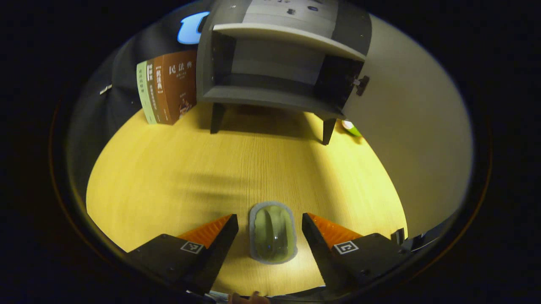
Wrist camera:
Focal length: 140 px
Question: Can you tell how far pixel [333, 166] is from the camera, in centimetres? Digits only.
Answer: 33.2

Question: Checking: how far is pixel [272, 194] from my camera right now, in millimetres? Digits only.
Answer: 249

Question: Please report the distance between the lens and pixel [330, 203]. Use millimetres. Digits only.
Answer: 250

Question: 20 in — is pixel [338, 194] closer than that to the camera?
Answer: yes

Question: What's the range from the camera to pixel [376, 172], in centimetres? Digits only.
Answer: 34.7

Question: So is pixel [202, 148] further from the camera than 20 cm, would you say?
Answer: yes

